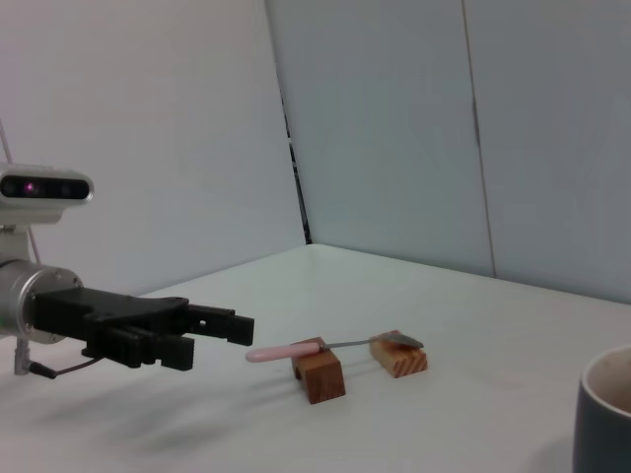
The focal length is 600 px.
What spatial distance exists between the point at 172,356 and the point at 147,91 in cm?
57.3

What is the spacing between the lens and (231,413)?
18.67 inches

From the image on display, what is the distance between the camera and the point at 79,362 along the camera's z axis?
0.645 metres

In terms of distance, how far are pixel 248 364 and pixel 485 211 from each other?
0.317 m

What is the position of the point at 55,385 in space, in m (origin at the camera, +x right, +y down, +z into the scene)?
(-0.260, 0.145, 0.590)

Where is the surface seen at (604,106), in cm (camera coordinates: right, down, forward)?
(24.7, -11.4, 52.7)

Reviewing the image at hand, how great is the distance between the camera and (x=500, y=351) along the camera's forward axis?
1.654 feet

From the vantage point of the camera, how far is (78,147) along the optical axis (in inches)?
32.18

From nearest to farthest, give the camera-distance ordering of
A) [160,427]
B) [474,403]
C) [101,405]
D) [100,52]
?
[474,403], [160,427], [101,405], [100,52]

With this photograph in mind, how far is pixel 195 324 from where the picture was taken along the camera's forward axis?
447 mm

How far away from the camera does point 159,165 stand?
87.4cm

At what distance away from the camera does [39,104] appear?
0.788 metres

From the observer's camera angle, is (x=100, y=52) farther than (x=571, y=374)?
Yes

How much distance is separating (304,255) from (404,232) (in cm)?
20.1

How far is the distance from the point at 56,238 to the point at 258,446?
1.735 feet

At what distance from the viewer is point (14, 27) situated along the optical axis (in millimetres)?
763

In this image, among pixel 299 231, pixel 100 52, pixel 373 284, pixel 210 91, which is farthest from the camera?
pixel 299 231

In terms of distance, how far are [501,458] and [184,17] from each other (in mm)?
744

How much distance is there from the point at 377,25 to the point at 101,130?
40.0 centimetres

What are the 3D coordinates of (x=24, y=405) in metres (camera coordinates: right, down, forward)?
(-0.275, 0.155, 0.556)

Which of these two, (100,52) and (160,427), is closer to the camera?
(160,427)

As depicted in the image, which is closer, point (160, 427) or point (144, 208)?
point (160, 427)

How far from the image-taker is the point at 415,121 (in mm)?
731
